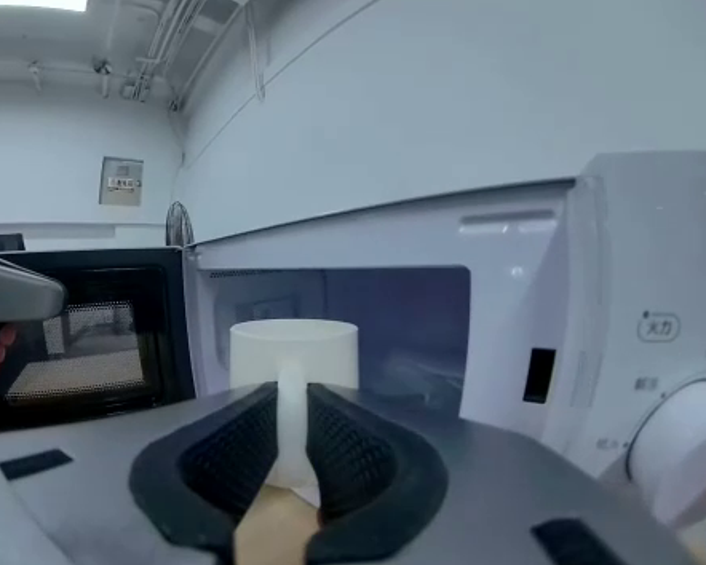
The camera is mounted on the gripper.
Find the cup. Give the pixel, then the depth in meters. It may not be in the frame, in which case answer 'none'. (291, 355), 0.116 m
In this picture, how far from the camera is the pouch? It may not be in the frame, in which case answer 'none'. none
Measured from the camera, is pixel (489, 332) farther than the open white microwave at pixel (427, 308)? Yes or no? It may not be in the frame, in which case answer 'none'. No.
Camera distance of pixel (192, 133)? About 1.918 m.
